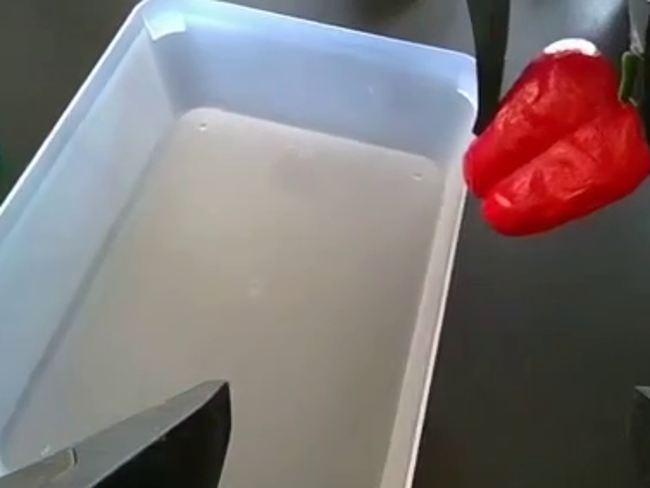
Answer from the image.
Q1. Is the width of the red pepper above 92 millimetres? True or false?
A1. false

Q2. i need the depth for the red pepper
Say it as you would aloud.
A2. two hundred thirteen millimetres

